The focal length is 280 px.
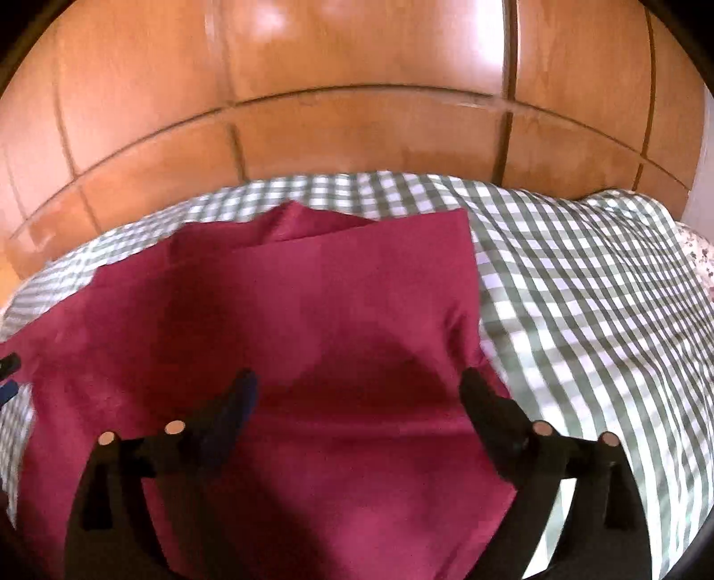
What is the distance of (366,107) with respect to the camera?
11.74 inches

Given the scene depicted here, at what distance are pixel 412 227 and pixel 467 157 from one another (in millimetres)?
249

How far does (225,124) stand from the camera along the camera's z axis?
0.30m

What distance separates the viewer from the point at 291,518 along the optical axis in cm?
9.4

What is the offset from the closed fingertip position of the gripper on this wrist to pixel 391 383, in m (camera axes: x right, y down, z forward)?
(0.018, 0.006, 0.009)

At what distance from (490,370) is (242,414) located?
128 mm

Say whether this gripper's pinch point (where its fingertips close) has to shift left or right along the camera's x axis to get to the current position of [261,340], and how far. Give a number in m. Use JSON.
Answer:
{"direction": "left", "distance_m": 0.057}

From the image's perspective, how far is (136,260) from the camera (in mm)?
236

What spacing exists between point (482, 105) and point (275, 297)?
0.37 meters

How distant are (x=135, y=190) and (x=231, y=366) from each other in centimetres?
44.1

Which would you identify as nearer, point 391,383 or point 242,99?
point 391,383

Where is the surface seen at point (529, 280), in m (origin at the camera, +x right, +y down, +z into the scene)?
(0.151, -0.018, 0.206)

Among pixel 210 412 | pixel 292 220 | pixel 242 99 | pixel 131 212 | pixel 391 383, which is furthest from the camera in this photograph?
pixel 131 212

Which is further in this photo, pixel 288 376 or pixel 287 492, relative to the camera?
pixel 288 376

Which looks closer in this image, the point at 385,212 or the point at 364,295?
the point at 364,295

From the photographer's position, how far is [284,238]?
216mm

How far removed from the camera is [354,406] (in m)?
0.13

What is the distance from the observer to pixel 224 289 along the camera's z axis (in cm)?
17.9

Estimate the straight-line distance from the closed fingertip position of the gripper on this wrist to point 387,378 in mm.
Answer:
20

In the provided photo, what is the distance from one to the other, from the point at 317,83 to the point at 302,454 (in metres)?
0.39

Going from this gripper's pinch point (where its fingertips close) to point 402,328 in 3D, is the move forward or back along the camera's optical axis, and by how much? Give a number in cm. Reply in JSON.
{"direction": "forward", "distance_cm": 2.8}

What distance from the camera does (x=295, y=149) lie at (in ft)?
1.11

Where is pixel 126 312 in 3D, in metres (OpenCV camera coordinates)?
(-0.208, 0.010, 0.188)

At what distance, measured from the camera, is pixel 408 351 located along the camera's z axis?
0.488 feet

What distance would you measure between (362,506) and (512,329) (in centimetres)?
14.5

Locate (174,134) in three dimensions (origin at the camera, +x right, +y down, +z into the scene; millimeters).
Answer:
(-276, -254, 295)

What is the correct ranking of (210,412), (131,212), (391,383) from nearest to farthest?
(210,412)
(391,383)
(131,212)
